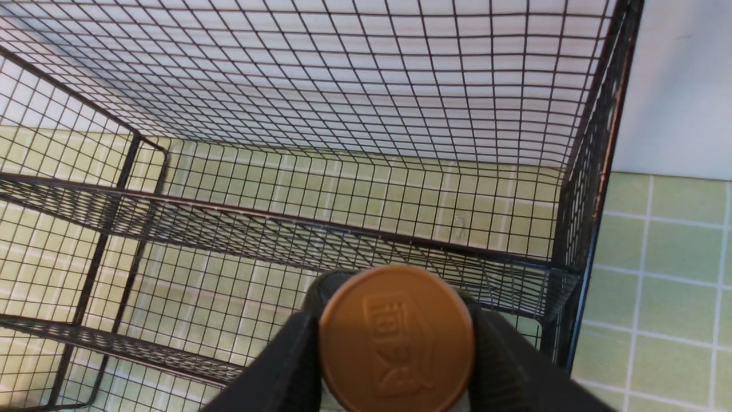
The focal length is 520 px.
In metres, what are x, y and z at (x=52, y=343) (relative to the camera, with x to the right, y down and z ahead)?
(-0.291, 0.115, 0.467)

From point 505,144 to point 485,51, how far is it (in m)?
0.112

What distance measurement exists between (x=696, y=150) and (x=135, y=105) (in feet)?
1.356

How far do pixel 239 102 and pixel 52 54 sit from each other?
131mm

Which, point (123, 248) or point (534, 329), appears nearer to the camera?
point (534, 329)

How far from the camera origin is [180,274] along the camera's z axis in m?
0.447

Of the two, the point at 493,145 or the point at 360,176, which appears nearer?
the point at 493,145

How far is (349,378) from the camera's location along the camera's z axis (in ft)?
0.314

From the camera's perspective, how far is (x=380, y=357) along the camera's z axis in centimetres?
9.6

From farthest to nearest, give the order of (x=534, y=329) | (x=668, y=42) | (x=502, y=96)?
(x=534, y=329) → (x=502, y=96) → (x=668, y=42)

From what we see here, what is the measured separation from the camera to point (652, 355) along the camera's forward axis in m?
0.350

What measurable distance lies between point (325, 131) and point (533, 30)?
19.6 centimetres

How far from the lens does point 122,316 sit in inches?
17.74

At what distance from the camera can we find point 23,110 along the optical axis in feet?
1.570

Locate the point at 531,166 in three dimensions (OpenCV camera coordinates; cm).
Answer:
(11.1, -3.5, 37.2)

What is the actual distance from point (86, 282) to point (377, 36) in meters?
0.370

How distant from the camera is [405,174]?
1.365 feet

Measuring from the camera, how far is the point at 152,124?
46.0cm

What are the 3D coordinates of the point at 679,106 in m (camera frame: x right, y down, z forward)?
(0.170, -0.061, 0.293)

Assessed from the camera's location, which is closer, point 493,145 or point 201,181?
point 493,145

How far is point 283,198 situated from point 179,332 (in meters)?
0.139

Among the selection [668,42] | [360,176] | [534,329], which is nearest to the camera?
[668,42]

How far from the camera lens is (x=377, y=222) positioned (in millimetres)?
412
